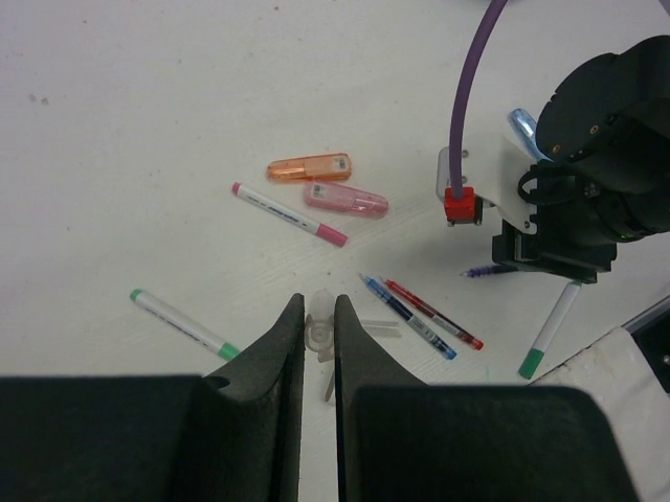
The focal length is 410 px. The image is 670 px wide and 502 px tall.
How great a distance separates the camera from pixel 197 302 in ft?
1.214

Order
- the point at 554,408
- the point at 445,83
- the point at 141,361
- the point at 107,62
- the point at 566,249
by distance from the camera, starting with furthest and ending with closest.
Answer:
the point at 445,83
the point at 107,62
the point at 141,361
the point at 566,249
the point at 554,408

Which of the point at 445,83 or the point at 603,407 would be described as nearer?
the point at 603,407

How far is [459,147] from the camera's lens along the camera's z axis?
244 millimetres

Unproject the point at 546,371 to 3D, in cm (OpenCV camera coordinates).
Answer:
(21.0, 12.0, 41.4)

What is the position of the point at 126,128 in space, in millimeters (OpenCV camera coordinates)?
(-211, -124, 397)

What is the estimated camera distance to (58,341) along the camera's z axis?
13.47 inches

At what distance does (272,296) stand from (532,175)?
242 millimetres

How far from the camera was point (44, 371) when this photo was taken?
0.335m

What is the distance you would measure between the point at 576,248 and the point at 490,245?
141 mm

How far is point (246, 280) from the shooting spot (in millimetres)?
383

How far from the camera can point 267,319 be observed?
0.378 metres

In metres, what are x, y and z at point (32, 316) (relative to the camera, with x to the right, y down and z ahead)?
(-0.262, 0.053, 0.343)

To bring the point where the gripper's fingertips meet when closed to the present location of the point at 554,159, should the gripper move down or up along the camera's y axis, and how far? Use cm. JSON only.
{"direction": "up", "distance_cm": 7.5}

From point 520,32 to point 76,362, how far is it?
24.25 inches

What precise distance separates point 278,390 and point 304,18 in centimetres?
48.7

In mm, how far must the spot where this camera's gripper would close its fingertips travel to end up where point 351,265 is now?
257

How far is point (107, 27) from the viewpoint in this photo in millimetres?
418

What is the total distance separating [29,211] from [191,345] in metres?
0.189

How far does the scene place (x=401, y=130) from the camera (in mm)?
452

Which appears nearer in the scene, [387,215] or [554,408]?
[554,408]

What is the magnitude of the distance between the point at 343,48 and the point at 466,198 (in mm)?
289

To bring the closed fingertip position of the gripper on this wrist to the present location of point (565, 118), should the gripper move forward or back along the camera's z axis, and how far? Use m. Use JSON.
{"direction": "forward", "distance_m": 0.066}

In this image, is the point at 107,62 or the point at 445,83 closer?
the point at 107,62

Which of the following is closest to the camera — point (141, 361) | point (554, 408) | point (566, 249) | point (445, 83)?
point (554, 408)

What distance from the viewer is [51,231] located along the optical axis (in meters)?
0.362

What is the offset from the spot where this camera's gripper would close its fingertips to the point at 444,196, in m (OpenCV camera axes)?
(0.079, -0.064, 0.131)
